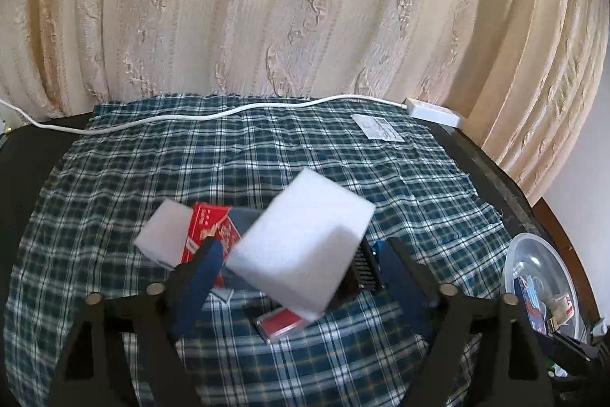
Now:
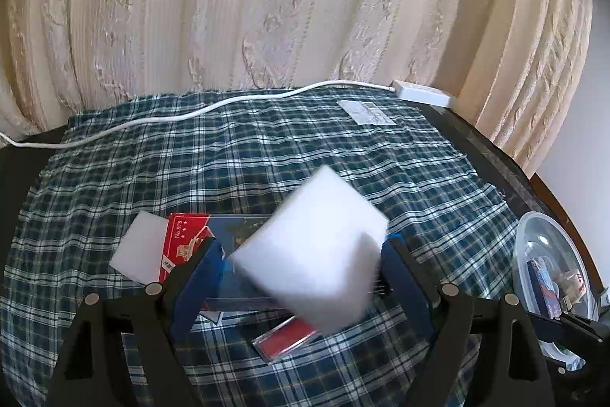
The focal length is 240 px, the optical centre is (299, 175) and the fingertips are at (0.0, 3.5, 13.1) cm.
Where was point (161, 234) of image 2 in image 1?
[186, 220]
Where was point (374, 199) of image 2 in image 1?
[376, 208]
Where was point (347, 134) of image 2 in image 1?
[357, 147]
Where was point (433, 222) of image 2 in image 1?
[429, 234]
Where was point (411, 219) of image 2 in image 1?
[408, 229]
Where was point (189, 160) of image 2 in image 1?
[211, 158]
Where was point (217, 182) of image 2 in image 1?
[236, 180]
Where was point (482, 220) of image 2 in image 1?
[476, 237]
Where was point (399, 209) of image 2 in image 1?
[397, 219]
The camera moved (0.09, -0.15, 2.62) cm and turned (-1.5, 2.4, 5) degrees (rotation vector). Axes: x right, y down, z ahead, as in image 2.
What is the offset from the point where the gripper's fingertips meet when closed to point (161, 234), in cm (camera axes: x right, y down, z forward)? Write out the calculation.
Same point in image 1: (186, 220)
Lens distortion: too large to triangulate
Estimated depth ≈ 14.2 cm
Right of the camera ≈ -9.5 cm
Down from the camera ≈ 4.1 cm
Offset = (right, down, depth) - fingertips = (-9.5, 4.1, 14.2) - (0.0, 3.5, 13.1) = (-9.5, 0.6, 1.1) cm
Between the fingers? no
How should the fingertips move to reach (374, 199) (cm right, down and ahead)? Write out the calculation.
Same point in image 1: (376, 208)
Lens distortion: small
With the camera's turn undone = (376, 208) rotated by (1.5, -2.4, -5) degrees = (367, 195)
Parallax in x = 367 - 374 = -7 px, too small to triangulate
Estimated depth ≈ 23.8 cm
Right of the camera ≈ 7.7 cm
Down from the camera ≈ 2.5 cm
Offset = (right, down, depth) - fingertips = (7.7, 2.5, 23.8) - (0.0, 3.5, 13.1) = (7.7, -1.0, 10.7) cm
Between the fingers? no
